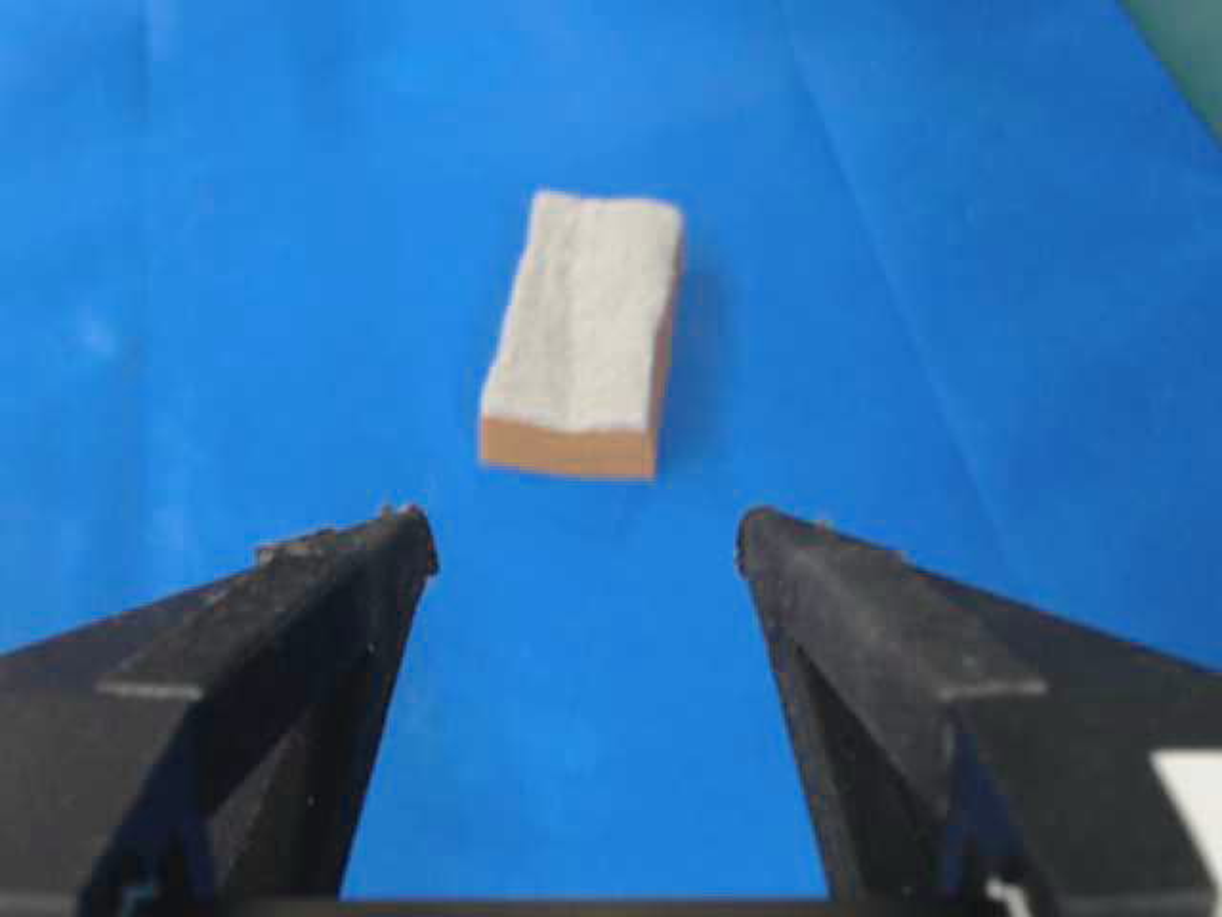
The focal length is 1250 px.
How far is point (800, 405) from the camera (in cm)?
44.1
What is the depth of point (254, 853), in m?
0.120
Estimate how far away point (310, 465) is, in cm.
42.6
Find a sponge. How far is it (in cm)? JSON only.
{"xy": [581, 362], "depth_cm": 41.4}
